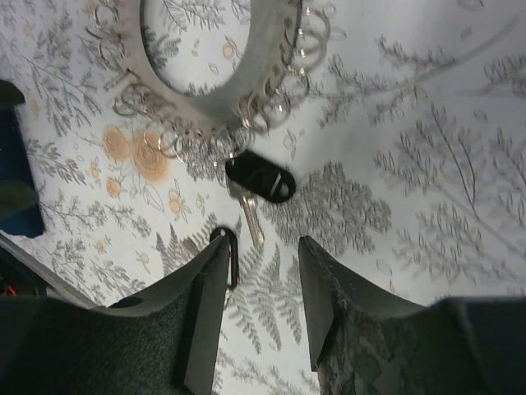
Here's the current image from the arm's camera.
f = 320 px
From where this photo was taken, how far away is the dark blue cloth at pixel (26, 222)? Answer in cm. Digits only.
34.1
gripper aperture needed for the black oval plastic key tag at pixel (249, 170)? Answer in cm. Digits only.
2.2
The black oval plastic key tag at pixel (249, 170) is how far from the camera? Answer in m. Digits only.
0.195
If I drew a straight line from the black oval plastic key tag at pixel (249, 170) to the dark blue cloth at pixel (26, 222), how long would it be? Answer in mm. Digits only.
290
